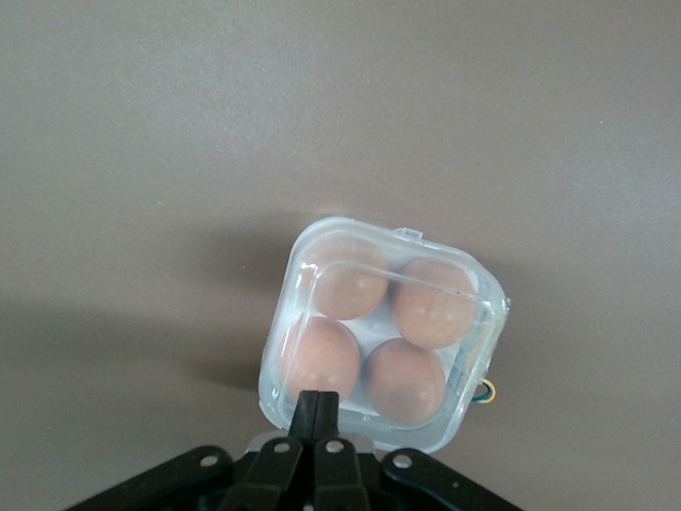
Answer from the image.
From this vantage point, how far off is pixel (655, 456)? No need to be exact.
approximately 29 centimetres
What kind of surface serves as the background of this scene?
A plain, smooth greyish-brown surface
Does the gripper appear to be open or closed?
The gripper appears to be closed.
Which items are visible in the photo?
A clear plastic container, four brown eggs, a small yellow and blue loop, and a black gripper
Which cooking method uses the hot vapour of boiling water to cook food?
Steaming
